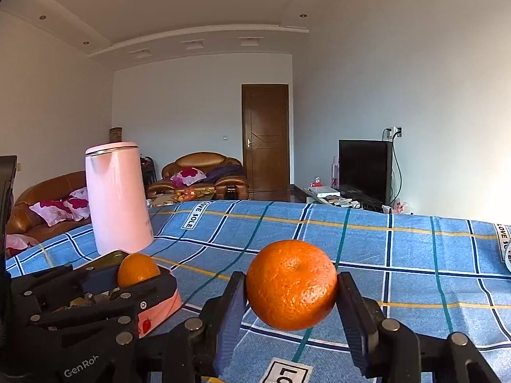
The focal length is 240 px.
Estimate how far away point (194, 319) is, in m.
0.076
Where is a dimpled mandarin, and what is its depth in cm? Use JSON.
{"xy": [292, 277], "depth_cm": 10.4}
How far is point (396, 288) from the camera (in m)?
0.287
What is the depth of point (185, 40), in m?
2.880
